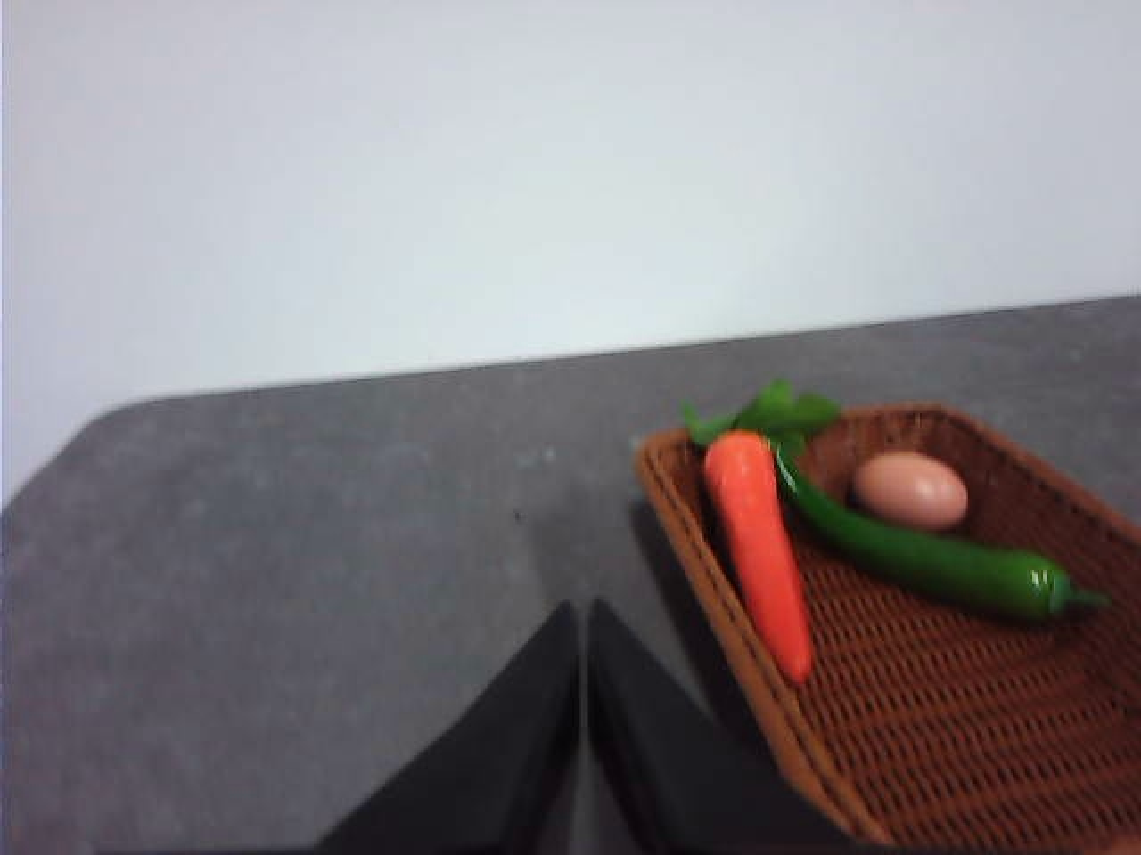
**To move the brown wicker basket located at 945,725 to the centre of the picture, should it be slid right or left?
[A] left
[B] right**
A

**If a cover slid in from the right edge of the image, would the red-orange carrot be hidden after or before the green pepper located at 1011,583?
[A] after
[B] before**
A

